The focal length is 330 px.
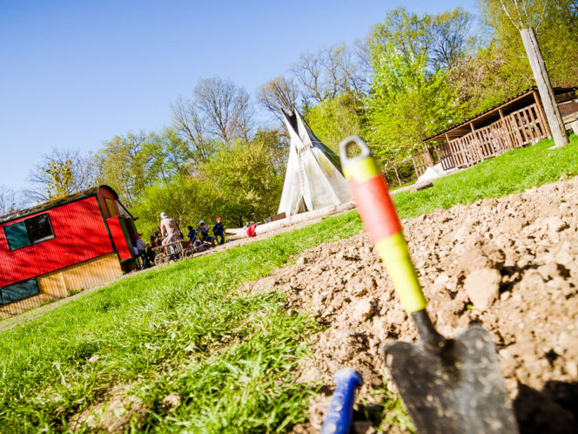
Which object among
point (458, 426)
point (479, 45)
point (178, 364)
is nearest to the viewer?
point (458, 426)

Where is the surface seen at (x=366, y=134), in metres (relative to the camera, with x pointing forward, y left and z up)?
(24.22, -5.29, 5.95)

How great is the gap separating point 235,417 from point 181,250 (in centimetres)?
1221

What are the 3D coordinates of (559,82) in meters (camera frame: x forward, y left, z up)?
(21.78, -16.10, 8.22)

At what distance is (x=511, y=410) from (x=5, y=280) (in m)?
18.1

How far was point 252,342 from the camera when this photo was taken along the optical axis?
6.94 ft

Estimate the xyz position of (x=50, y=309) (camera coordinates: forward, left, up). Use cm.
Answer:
(851, 665, -257)

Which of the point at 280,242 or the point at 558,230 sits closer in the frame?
the point at 558,230

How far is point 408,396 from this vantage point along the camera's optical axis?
45.5 inches

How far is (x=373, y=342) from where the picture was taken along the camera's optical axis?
1.95m

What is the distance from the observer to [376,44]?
22.1 m

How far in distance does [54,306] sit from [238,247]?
21.0 ft

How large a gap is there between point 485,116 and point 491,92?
28.6 feet

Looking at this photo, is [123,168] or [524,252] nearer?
[524,252]

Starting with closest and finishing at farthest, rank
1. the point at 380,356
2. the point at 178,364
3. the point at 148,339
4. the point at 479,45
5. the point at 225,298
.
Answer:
the point at 380,356 → the point at 178,364 → the point at 148,339 → the point at 225,298 → the point at 479,45

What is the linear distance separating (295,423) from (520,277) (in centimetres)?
140

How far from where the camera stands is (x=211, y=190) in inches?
934

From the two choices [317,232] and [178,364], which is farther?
[317,232]

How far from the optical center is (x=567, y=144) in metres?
8.12

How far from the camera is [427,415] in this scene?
3.69 feet

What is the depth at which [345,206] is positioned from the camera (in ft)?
42.7

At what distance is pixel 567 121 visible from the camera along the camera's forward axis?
16757 millimetres

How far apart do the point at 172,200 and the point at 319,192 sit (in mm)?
10870
